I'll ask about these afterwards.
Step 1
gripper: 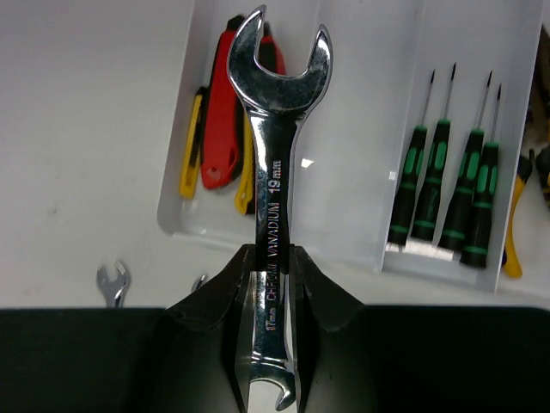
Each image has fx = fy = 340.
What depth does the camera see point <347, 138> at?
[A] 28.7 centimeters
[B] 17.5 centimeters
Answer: A
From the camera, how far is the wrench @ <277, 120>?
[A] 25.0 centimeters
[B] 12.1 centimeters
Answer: B
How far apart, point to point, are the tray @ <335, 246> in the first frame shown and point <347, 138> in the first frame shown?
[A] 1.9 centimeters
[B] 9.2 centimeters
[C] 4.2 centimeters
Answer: B
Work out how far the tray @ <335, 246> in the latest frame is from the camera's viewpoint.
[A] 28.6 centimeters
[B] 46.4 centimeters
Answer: A
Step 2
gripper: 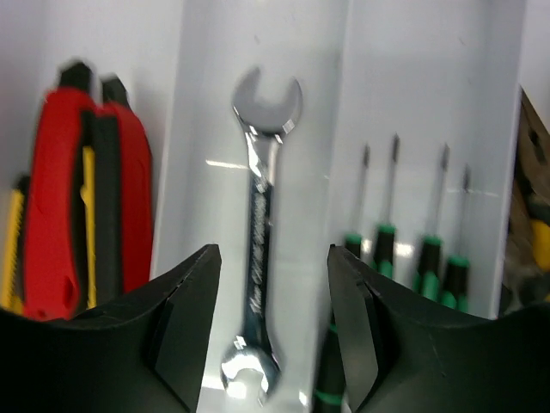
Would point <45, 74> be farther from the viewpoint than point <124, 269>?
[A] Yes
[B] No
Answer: A
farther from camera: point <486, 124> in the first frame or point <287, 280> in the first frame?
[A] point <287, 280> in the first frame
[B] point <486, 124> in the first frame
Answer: B
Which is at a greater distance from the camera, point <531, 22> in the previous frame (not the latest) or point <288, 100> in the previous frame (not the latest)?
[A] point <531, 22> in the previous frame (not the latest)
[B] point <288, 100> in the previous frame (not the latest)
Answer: A
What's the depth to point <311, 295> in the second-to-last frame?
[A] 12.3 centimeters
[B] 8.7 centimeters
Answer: B
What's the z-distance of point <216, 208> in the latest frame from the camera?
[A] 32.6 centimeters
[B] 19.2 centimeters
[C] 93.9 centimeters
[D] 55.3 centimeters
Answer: B
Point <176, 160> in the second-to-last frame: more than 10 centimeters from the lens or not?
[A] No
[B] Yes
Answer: B
